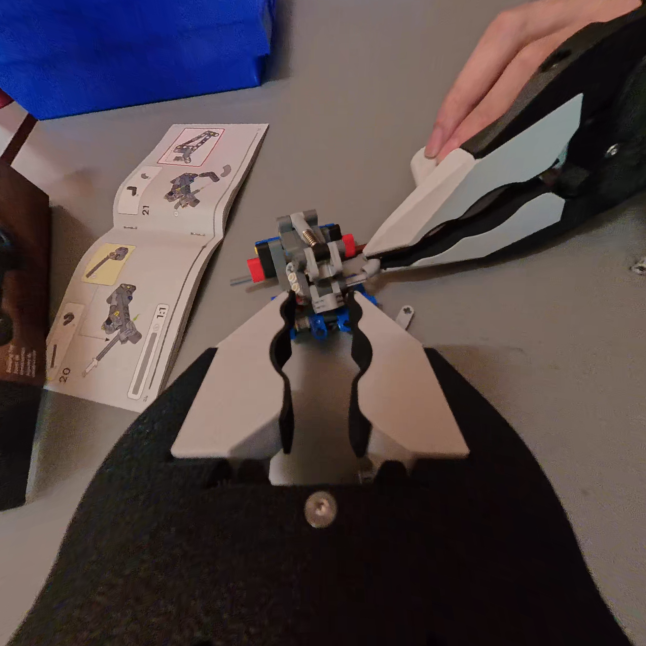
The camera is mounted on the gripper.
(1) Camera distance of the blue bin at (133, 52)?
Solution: About 25.3 cm.
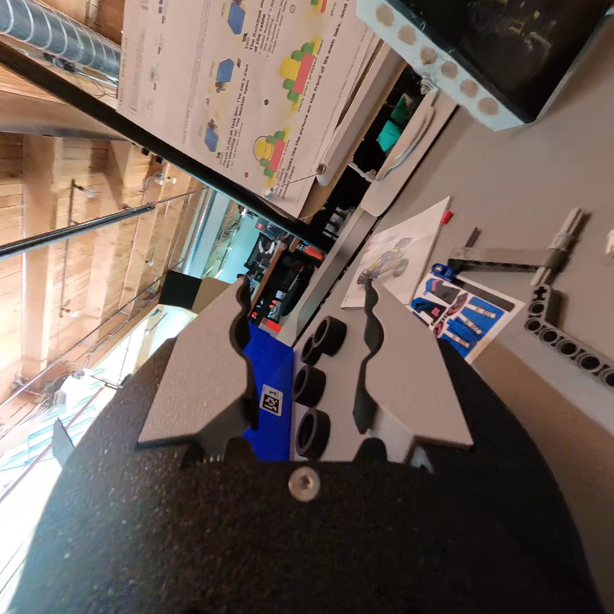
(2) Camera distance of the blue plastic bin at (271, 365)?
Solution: About 38.1 cm.
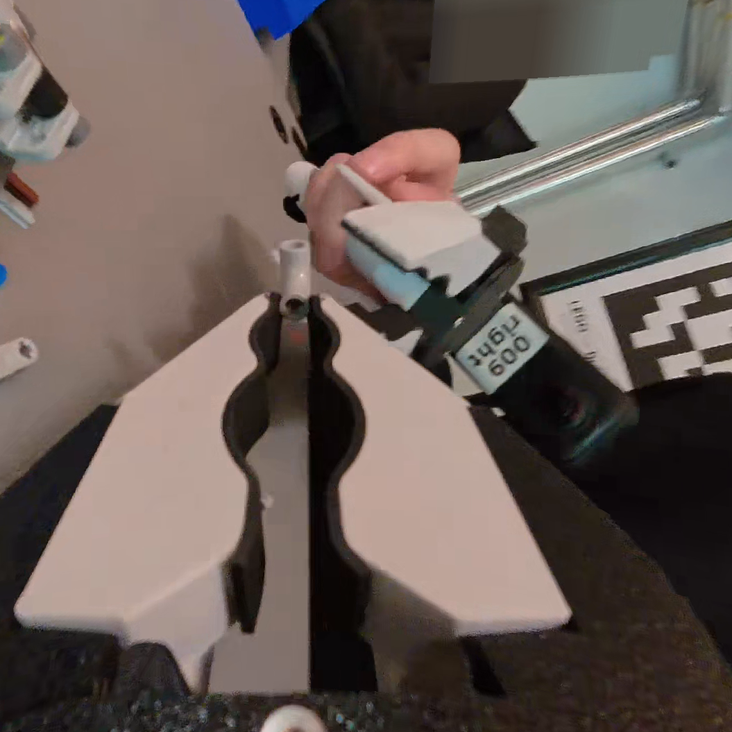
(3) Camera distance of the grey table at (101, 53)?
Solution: About 23.7 cm.
